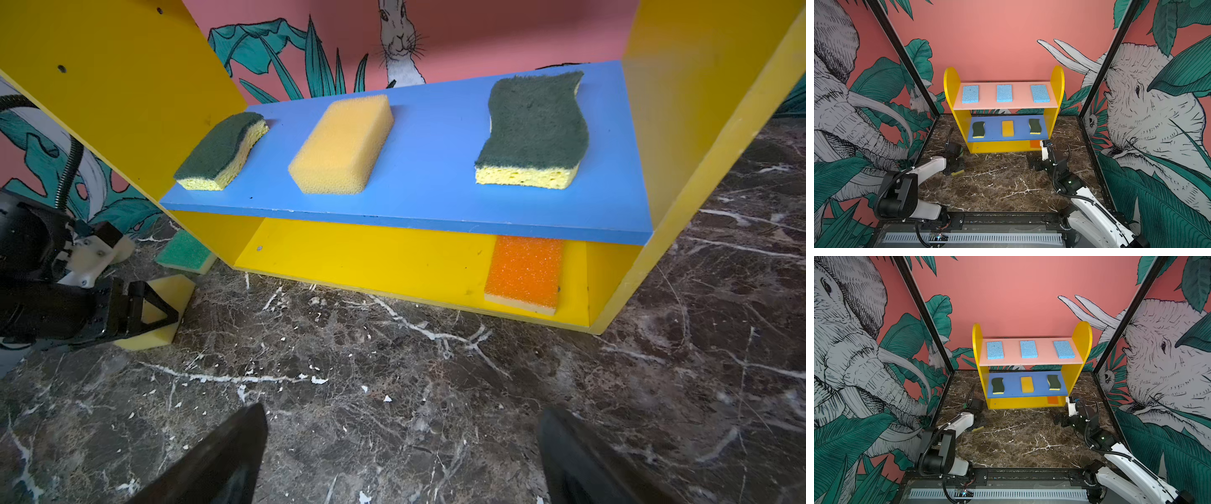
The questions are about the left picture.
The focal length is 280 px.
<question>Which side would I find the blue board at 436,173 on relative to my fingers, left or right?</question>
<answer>right</answer>
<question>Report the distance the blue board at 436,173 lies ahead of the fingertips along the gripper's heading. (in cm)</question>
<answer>18.8 centimetres</answer>
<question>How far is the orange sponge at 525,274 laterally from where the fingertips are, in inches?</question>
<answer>5.3 inches right</answer>
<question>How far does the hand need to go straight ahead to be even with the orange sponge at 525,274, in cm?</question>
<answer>19.5 centimetres</answer>
